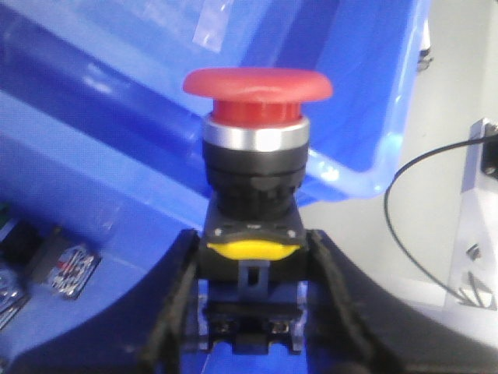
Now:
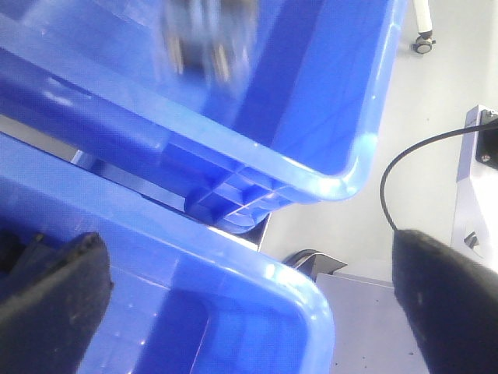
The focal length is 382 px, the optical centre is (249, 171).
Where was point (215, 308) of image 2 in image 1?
hidden
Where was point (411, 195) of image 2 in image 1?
[407, 209]
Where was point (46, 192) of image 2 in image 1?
[90, 174]
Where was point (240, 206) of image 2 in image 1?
hidden
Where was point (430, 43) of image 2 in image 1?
[428, 60]
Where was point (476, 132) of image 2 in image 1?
[481, 145]
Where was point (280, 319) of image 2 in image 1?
hidden
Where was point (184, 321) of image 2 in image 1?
hidden
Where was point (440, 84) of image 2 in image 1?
[436, 101]
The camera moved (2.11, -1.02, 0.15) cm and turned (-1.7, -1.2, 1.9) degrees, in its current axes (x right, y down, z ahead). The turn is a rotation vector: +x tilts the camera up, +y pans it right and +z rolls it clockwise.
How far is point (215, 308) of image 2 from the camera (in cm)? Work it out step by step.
In image 1: hidden, so can't triangulate
Depth by eye ≈ 30.2 cm
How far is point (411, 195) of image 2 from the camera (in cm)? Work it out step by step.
In image 1: (407, 209)
Lens distortion: small
With the camera's turn undone = (407, 209) rotated by (1.7, 1.2, -1.9) degrees = (417, 192)
Parallax in x = 417 - 411 = 6 px, too small to triangulate
Depth by eye ≈ 124.1 cm
